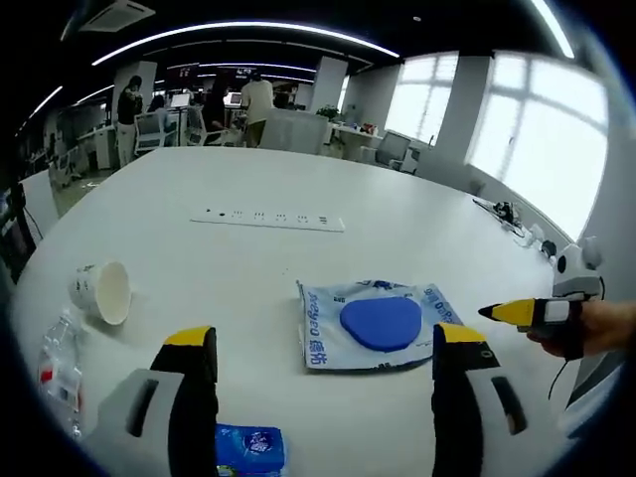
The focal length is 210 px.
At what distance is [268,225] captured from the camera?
1.185 feet

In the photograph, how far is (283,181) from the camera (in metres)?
0.549

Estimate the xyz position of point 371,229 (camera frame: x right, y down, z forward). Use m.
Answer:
(0.095, -0.014, 0.428)

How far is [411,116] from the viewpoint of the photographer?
3.107m

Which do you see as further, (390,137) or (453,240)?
(390,137)

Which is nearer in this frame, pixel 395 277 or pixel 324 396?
pixel 324 396

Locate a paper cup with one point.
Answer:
(102, 290)

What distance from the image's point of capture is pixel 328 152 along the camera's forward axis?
423.2 cm

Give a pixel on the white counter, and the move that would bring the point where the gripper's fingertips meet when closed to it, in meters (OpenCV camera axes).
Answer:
[298, 180], offset (-0.072, -0.208, 0.453)

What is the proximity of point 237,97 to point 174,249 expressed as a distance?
10.810 ft

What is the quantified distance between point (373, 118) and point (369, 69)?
1868mm

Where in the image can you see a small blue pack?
(249, 449)

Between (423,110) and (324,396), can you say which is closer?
(324,396)

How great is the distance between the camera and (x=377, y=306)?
243mm

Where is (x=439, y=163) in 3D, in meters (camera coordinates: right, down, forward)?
(0.811, -0.513, 1.265)

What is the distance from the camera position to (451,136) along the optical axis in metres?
2.239

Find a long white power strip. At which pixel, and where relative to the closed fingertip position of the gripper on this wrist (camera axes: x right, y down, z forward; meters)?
(269,220), offset (-0.099, -0.080, 0.251)

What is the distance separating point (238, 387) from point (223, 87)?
3029 mm

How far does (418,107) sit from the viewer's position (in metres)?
2.902

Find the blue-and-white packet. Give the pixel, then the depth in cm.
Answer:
(377, 323), 22.2 cm

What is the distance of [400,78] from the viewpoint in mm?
3243

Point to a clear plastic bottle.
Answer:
(58, 374)

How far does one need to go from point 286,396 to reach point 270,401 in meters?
0.016
